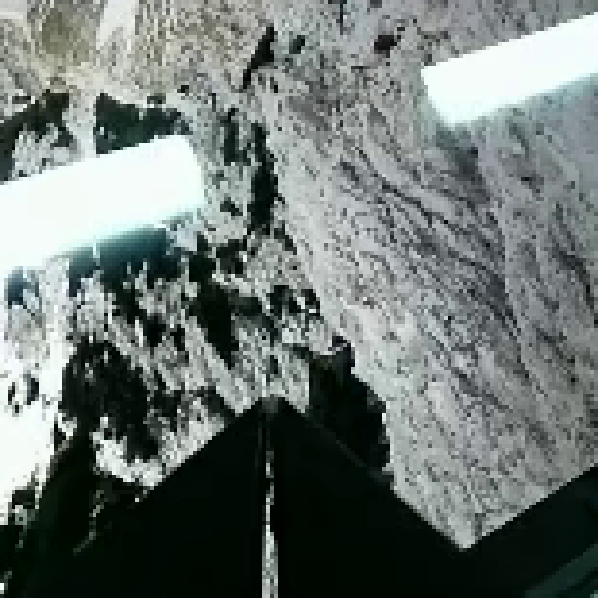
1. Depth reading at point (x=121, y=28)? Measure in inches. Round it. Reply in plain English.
Depth: 21 in.
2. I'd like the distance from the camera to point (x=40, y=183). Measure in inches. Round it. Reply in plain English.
It's 18 in away.
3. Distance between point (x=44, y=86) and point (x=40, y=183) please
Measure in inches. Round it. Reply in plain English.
It comes to 2 in.
